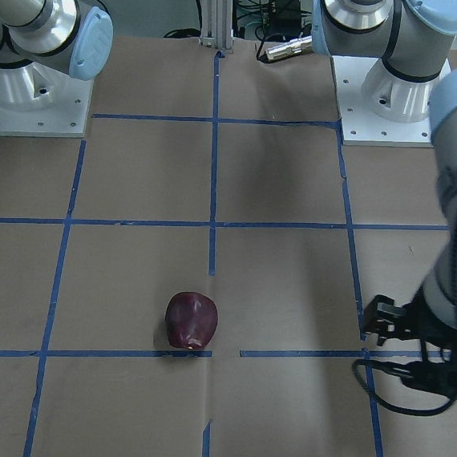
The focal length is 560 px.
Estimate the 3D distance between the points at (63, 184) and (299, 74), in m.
0.526
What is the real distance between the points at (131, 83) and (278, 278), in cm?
52.7
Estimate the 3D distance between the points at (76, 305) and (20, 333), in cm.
9.2
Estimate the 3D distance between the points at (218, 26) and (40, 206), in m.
0.521
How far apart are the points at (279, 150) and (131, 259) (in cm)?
35.3
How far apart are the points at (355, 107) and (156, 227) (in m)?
0.466
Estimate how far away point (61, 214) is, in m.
0.966
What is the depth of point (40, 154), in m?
1.031
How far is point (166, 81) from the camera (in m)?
1.143
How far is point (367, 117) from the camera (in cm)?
109.8
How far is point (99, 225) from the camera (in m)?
0.959
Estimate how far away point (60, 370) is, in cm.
83.1
